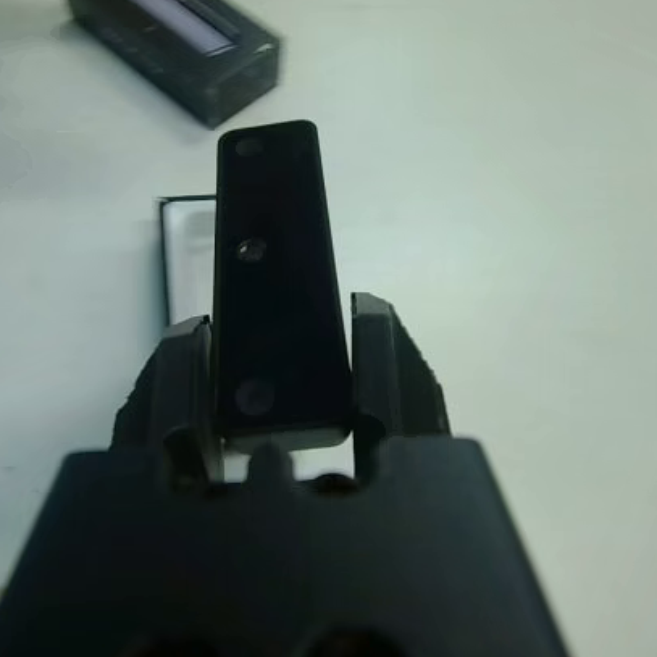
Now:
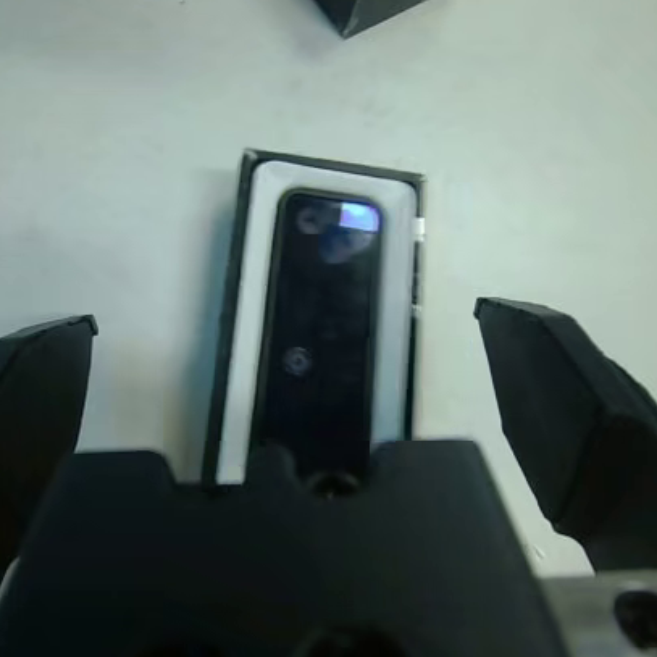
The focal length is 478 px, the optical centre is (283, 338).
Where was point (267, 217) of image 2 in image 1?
[180, 239]
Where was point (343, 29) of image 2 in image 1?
[209, 124]
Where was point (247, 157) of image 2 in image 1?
[158, 201]
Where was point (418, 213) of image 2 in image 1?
hidden
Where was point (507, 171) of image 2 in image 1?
[332, 187]
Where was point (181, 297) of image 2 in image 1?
[135, 301]
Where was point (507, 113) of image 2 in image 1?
[325, 153]
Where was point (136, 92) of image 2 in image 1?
[82, 187]
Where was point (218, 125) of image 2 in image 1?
[139, 195]
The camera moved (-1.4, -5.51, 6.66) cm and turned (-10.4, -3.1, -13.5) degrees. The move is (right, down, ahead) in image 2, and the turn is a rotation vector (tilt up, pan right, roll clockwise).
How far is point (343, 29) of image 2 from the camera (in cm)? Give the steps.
Same point in image 1: (209, 124)
Lens distortion: small
Corrected for the turn = (209, 124) rotated by (10.4, 3.1, 13.5) degrees = (297, 1)
Parallax in x = 297 - 343 = -46 px
Pixels from centre = 297 - 283 = 14 px
Depth = (focal length · move right - pixels from centre · move ahead) / parallax = (478 · (-1.4) - 14 · 6.66) / (-46) = (-669.2 - 93.24) / (-46) = -762.44 / (-46) = 16.6 cm
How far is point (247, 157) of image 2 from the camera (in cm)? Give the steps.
Same point in image 1: (158, 201)
Lens distortion: small
Corrected for the turn = (158, 201) rotated by (10.4, 3.1, 13.5) degrees = (225, 79)
Parallax in y = 79 - 157 = -78 px
Pixels from centre = 79 - 338 = -259 px
Depth = (focal length · move down - pixels from centre · move ahead) / parallax = (478 · (-5.51) - (-259) · 6.66) / (-78) = (-2633.78 - (-1724.94)) / (-78) = -908.84 / (-78) = 11.7 cm
